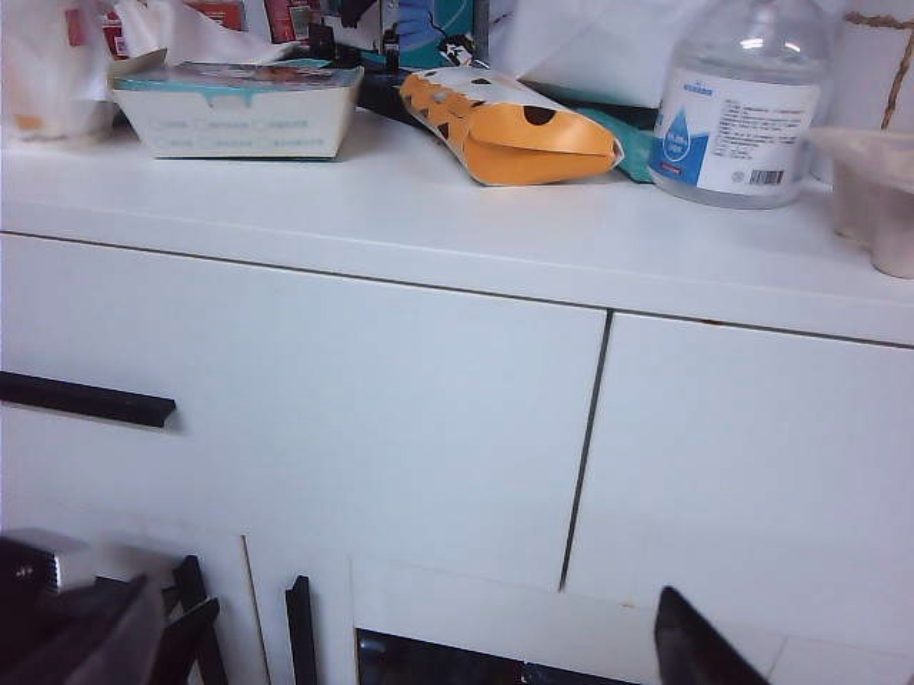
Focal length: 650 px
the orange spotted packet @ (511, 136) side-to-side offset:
1.1 in right
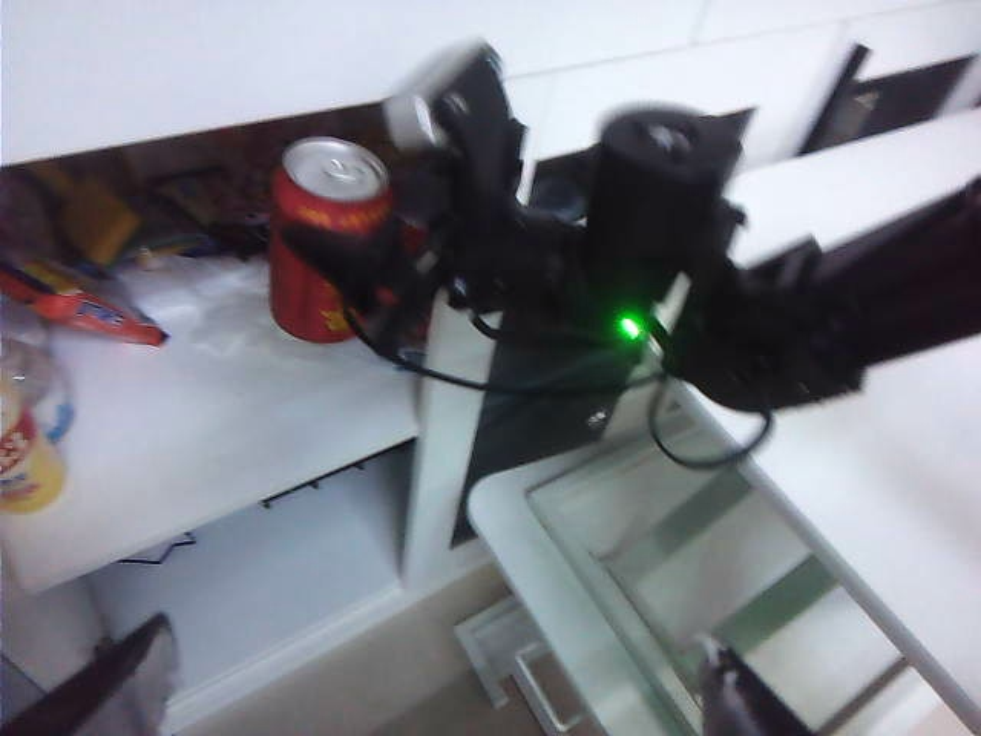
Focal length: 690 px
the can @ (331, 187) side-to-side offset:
3.5 in left
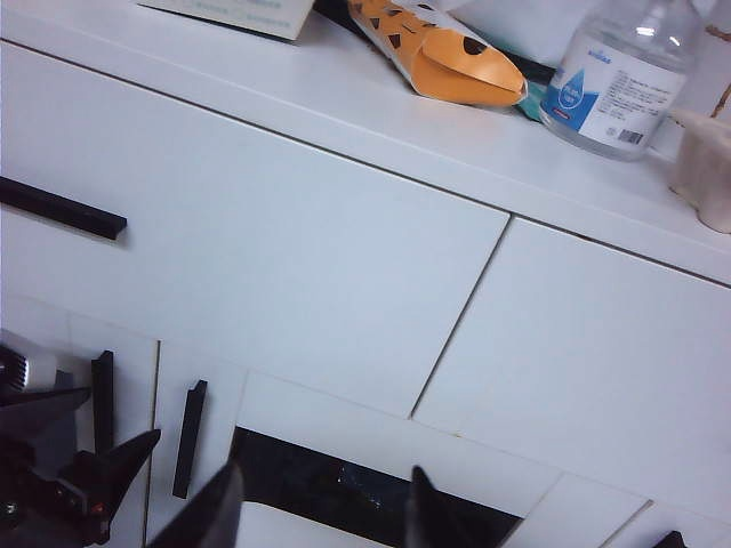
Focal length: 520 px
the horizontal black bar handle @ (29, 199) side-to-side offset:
8.3 in left
